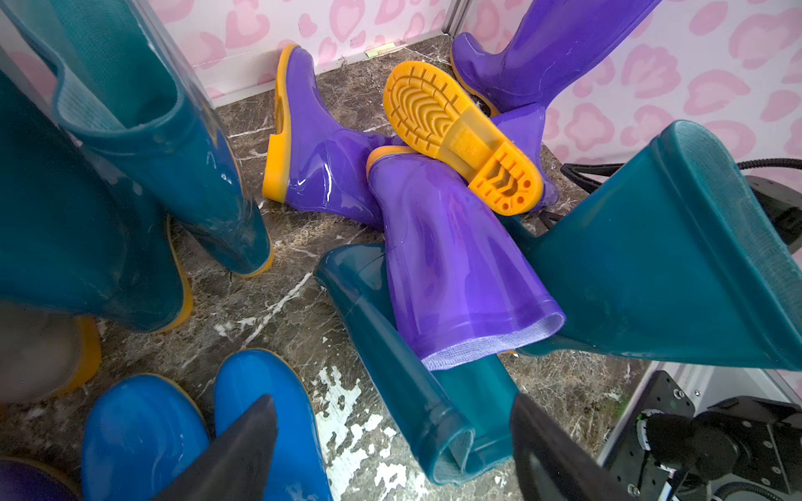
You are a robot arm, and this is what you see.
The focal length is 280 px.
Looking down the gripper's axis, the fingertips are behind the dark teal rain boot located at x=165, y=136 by 65 millimetres.
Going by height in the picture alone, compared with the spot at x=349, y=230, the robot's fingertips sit lower.
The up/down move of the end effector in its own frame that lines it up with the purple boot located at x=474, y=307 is 70 millimetres down.
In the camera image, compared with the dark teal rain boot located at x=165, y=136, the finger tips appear lower.
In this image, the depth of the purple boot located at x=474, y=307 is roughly 254 millimetres.
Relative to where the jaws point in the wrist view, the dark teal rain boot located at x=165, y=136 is 74 millimetres up.
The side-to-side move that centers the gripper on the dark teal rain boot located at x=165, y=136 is 96 millimetres left.
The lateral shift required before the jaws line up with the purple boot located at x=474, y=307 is 75 millimetres right.
